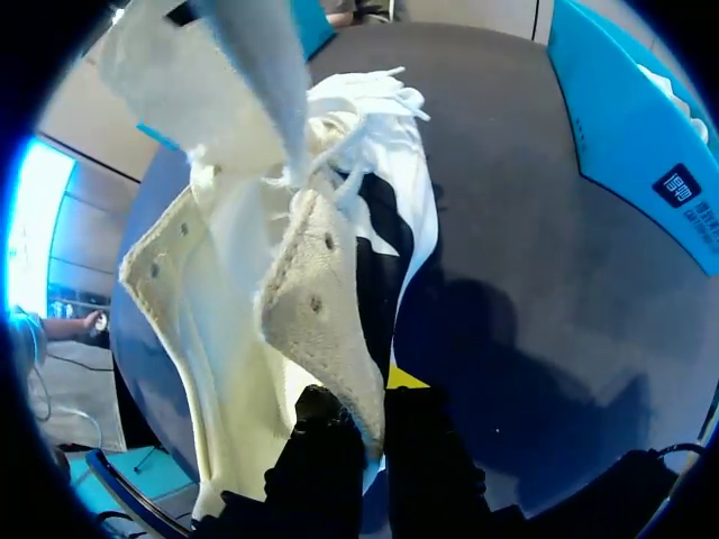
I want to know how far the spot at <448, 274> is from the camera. 17.3cm
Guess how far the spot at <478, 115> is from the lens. 18.5cm
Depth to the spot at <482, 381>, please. 15.4cm
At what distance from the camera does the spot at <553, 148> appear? 16.0cm
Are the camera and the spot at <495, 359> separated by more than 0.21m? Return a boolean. false
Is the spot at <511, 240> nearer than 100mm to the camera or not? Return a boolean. false
